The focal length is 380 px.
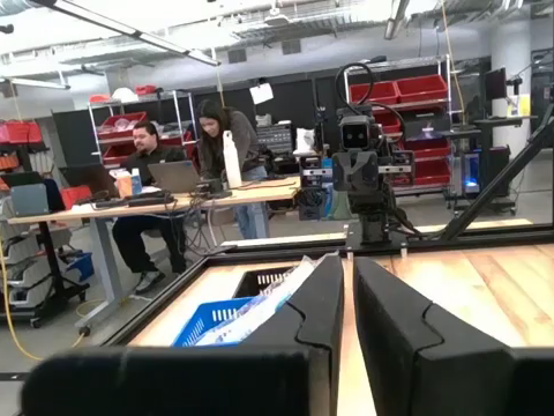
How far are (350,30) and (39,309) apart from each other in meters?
4.17

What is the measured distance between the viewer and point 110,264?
282.7cm

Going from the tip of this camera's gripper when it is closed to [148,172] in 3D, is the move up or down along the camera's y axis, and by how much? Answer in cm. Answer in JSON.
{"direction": "up", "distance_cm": 27.0}

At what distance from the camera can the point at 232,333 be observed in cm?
42.8

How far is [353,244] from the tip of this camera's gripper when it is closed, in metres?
0.67

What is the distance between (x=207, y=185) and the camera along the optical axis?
226.8 cm

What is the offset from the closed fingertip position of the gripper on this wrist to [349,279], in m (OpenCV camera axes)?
(0.106, 0.104, 0.536)

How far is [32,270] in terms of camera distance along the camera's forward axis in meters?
2.70

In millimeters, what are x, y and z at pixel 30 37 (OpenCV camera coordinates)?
(-2708, -1884, 4419)

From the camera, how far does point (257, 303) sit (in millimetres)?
459

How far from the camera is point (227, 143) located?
8.303 feet

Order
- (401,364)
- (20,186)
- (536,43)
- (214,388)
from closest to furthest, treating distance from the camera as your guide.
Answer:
(214,388)
(401,364)
(20,186)
(536,43)

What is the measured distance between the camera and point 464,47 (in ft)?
13.32

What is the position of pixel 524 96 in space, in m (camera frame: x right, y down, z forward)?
(2.326, -1.049, 3.280)

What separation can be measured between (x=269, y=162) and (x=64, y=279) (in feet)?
5.77

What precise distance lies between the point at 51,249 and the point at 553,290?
10.008 ft

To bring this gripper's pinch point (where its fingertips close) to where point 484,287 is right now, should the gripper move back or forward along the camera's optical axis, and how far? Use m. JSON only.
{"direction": "forward", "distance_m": 0.430}

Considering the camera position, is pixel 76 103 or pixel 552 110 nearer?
pixel 552 110

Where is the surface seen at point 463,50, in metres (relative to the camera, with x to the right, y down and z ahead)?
(2.129, -1.801, 4.065)

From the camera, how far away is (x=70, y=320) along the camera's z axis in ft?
8.89

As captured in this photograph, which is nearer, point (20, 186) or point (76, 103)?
point (20, 186)

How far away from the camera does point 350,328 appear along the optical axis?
1.603ft

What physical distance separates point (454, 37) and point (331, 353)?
4.91 m

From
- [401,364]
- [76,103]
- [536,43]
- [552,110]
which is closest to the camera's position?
[401,364]

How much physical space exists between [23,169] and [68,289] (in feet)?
3.08

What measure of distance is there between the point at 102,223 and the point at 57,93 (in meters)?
3.22

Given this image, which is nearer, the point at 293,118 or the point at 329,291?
the point at 329,291
